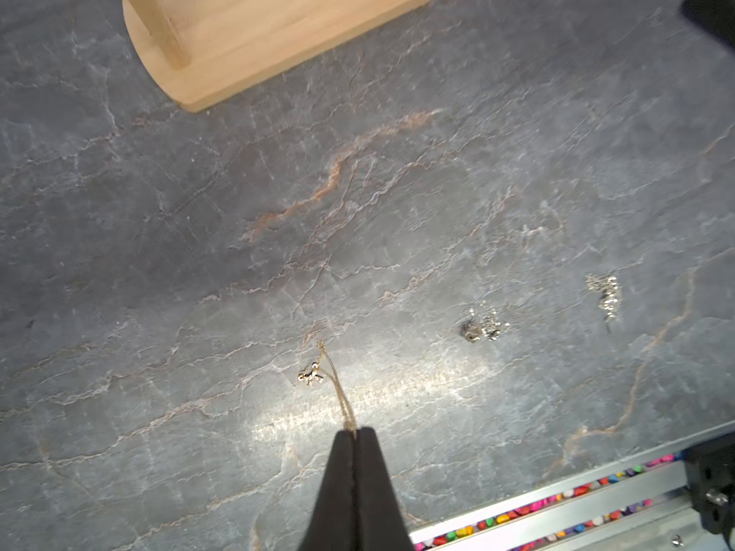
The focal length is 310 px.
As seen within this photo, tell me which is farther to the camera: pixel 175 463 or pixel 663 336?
pixel 663 336

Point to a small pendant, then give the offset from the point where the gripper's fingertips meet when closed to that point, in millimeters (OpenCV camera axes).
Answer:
(310, 377), offset (-38, 23, 140)

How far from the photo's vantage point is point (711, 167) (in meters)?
0.297

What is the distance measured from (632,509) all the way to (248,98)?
1.500 ft

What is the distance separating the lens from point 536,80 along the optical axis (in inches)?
10.45

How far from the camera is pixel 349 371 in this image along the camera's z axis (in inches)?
9.47

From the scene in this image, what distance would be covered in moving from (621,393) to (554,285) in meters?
0.108

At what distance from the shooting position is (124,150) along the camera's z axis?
21.0 centimetres

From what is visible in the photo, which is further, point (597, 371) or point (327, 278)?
point (597, 371)

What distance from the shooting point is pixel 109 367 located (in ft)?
0.688

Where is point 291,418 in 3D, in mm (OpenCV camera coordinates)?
(-58, 101, 233)

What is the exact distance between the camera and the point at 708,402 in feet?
0.978

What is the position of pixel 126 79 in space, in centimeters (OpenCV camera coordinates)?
(-17.3, -13.2, 20.9)

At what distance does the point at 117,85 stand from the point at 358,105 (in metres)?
0.174

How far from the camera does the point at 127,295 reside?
0.693 feet

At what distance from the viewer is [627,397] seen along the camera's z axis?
0.284m

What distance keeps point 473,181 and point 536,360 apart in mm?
148

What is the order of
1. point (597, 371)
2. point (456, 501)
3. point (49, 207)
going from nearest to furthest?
1. point (49, 207)
2. point (456, 501)
3. point (597, 371)
